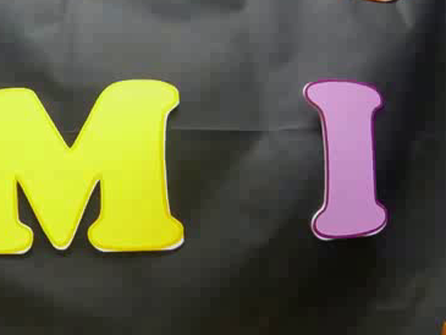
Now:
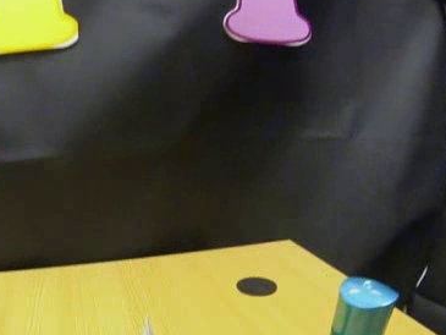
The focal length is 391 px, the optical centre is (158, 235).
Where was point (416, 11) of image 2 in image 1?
out of view
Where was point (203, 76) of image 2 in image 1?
[291, 274]
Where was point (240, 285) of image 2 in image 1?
out of view
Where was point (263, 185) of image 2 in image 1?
out of view
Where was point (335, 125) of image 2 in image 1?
[401, 297]
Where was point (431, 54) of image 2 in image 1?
out of view
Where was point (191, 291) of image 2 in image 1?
out of view
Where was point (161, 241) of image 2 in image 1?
out of view
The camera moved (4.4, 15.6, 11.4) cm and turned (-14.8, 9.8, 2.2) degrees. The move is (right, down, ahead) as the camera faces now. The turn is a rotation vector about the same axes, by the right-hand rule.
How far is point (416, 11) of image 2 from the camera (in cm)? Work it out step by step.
Match in image 1: out of view, so can't triangulate
Depth by eye: about 51.3 cm
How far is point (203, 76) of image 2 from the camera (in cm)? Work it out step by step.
Match in image 1: (291, 274)
Lens distortion: too large to triangulate
Depth by eye: about 52.2 cm
